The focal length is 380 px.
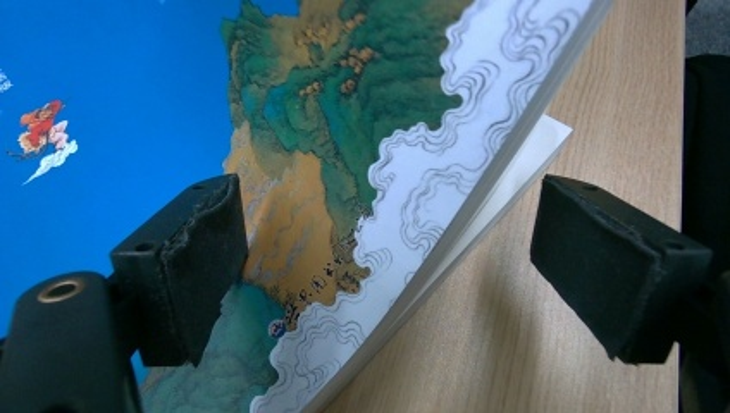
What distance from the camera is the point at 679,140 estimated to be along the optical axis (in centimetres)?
13.0

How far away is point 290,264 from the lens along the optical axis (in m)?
0.10

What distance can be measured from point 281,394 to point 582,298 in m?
0.07

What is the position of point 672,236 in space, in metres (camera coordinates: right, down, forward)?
(0.054, 0.005, 0.065)

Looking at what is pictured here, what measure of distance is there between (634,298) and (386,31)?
7.7 cm

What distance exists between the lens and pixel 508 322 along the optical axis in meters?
0.11

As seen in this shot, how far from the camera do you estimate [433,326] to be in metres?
0.12

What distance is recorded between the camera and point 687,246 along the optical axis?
61 millimetres

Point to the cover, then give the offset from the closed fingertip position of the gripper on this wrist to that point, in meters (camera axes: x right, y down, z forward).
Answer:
(129, 104), offset (-0.093, -0.039, 0.020)

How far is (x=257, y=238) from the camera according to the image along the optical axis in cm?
9.7

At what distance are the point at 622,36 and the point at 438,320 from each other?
14.0cm

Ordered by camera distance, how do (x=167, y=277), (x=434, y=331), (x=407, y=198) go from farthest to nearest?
(x=434, y=331), (x=407, y=198), (x=167, y=277)

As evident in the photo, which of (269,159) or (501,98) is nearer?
(501,98)

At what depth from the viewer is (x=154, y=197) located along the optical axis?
0.374 feet

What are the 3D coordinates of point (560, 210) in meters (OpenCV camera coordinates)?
(0.045, 0.001, 0.086)

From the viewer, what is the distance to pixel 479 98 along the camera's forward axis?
0.264ft

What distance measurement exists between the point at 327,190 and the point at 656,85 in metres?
0.14

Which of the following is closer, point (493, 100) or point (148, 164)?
point (493, 100)
